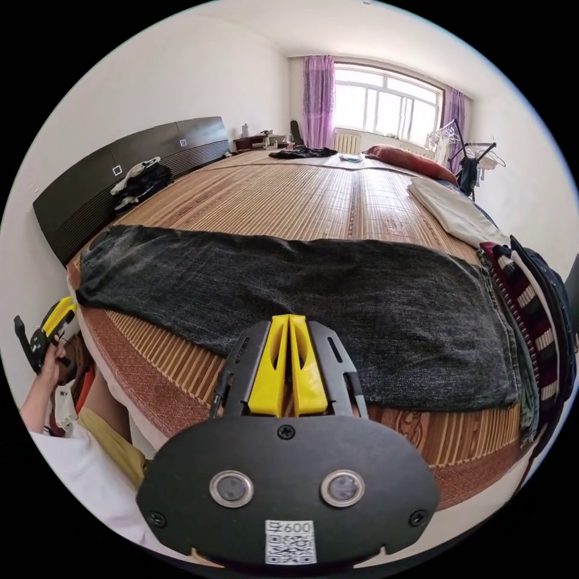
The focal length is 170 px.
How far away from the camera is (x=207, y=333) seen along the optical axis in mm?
212

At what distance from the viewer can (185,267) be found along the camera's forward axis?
11.60 inches

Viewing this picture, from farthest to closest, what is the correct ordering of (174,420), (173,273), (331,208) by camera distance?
(331,208), (173,273), (174,420)

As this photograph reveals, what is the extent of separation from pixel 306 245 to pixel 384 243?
0.453 ft

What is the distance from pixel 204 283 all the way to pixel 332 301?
206 mm

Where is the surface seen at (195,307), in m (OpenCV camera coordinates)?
(-0.145, 0.014, 0.237)

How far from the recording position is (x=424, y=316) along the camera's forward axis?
178 millimetres

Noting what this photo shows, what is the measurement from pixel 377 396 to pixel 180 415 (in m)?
0.223

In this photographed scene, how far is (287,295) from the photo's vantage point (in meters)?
0.241

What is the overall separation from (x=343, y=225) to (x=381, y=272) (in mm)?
175

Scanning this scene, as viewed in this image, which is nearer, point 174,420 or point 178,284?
point 174,420

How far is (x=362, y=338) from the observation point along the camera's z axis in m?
0.185

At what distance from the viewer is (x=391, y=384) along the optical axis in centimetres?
14.2

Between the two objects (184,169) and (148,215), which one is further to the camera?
(184,169)

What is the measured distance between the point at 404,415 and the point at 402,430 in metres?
0.016

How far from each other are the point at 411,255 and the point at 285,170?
31.00 inches

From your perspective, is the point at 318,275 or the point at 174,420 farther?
the point at 318,275

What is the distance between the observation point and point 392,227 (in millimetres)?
348

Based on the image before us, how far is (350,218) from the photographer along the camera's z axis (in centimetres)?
38.0

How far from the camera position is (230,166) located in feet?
3.193

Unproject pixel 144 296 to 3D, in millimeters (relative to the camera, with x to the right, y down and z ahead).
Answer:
(-276, -4, 254)

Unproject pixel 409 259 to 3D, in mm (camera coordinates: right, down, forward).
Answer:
(196, -64, 239)

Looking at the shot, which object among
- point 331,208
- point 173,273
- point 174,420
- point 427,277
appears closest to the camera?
point 174,420
